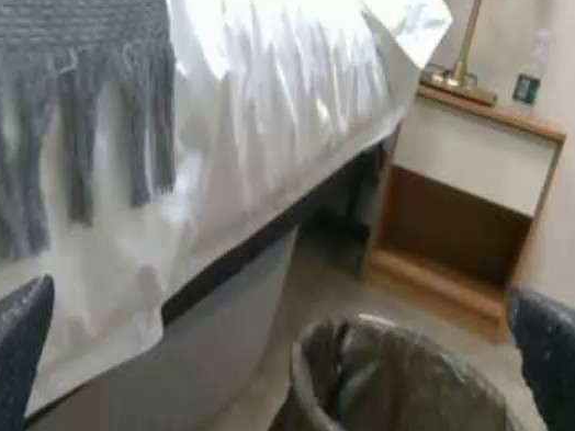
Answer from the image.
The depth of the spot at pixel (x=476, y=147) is 1.389 m.
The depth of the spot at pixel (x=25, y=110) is 0.307 m.
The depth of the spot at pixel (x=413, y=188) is 1.619 m.
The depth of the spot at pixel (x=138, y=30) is 0.404 m.
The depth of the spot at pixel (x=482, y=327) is 1.481 m.
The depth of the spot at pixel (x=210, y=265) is 0.696 m.
